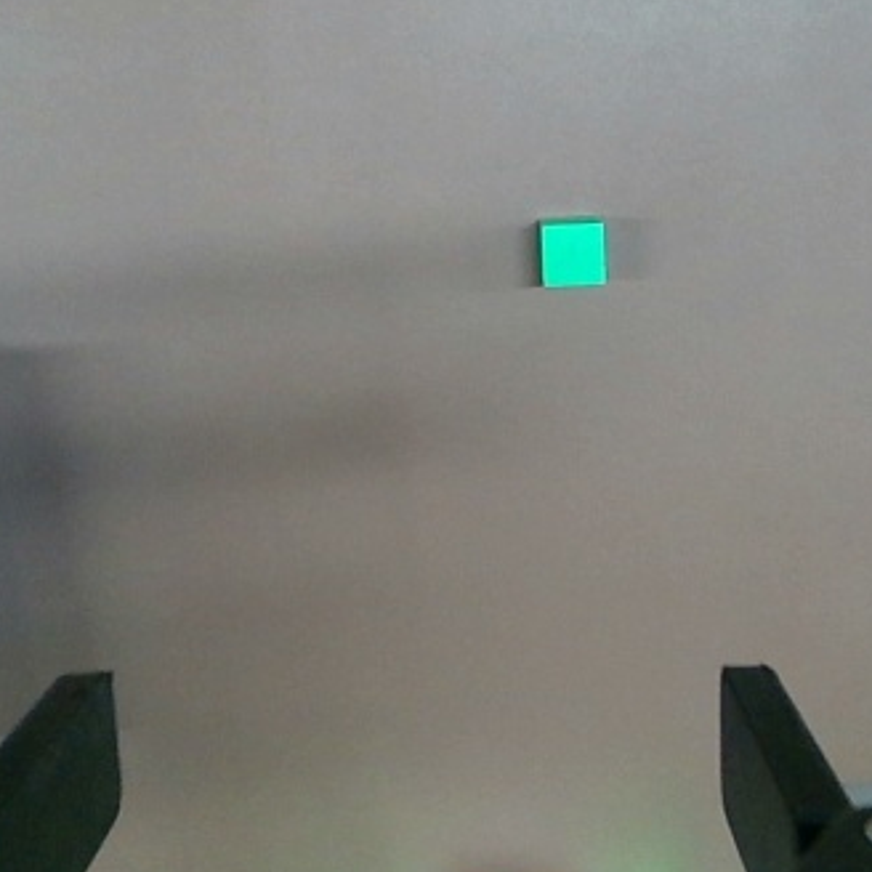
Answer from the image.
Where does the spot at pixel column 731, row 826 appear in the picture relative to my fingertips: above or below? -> Below
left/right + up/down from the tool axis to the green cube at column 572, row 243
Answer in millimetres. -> Right by 63 mm / up by 50 mm
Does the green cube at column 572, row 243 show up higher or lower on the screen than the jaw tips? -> Higher
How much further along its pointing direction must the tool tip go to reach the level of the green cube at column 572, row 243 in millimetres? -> Approx. 429 mm
